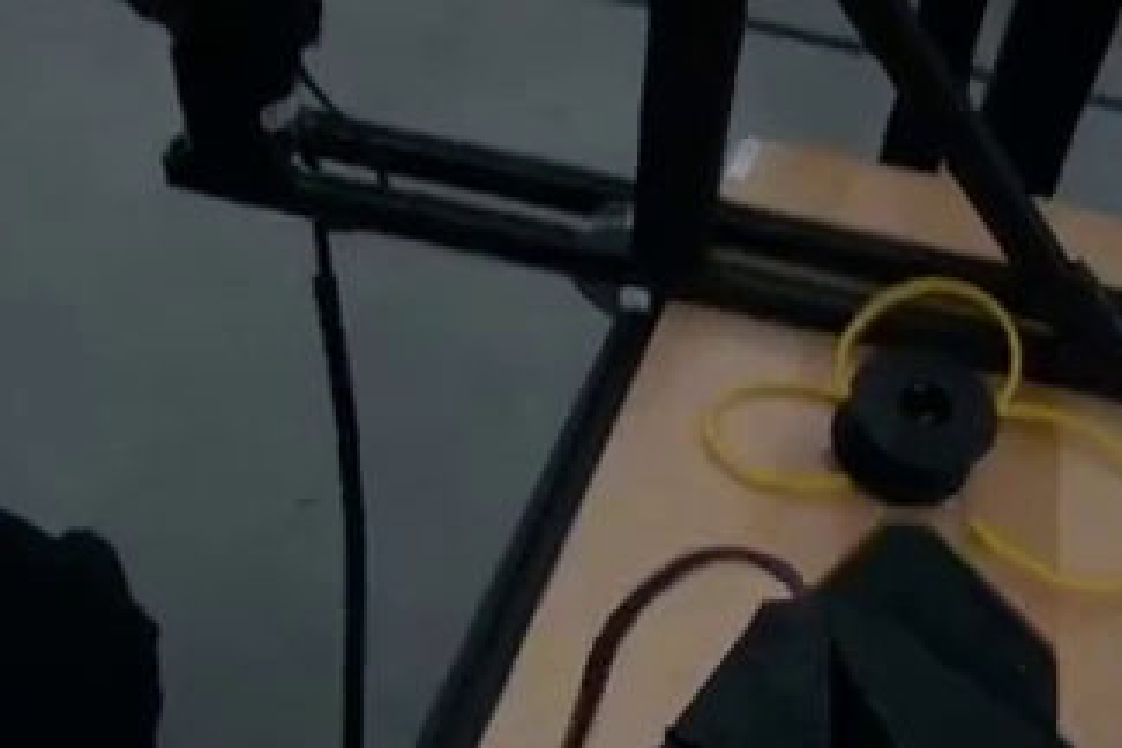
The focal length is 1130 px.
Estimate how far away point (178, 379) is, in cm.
152.6
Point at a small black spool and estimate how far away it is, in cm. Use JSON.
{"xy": [919, 420], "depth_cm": 49.9}
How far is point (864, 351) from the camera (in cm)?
56.5
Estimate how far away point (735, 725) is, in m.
0.076
